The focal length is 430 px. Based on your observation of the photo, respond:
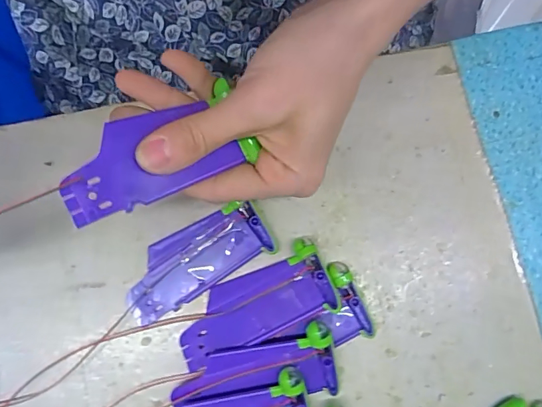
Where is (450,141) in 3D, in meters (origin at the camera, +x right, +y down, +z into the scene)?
(0.107, -0.037, 0.258)

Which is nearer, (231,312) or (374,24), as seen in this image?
(374,24)

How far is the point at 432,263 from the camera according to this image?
9.81 inches

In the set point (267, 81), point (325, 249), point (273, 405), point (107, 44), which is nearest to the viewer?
point (267, 81)

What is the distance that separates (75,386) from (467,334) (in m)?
0.221

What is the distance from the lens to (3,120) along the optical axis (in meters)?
0.374

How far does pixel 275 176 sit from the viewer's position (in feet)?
0.657

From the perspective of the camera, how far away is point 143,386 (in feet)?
0.788

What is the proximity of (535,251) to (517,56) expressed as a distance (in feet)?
0.390

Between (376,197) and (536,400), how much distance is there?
0.459 feet

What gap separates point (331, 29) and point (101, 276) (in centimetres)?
18.2

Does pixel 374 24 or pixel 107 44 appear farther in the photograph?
pixel 107 44

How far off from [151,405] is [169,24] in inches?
11.02

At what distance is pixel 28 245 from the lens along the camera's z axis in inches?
9.88

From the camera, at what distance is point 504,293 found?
0.247 meters

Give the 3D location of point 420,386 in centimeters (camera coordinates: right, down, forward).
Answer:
(8.3, 10.2, 24.1)

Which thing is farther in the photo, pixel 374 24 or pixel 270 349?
pixel 270 349

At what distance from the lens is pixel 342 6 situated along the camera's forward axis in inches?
7.22

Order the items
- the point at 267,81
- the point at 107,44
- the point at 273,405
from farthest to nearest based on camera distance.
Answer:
1. the point at 107,44
2. the point at 273,405
3. the point at 267,81

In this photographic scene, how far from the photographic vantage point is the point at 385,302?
9.71 inches

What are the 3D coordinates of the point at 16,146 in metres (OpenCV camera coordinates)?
(-0.154, -0.034, 0.261)

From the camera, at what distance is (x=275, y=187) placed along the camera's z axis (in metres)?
0.203

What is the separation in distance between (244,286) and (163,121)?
0.103 metres
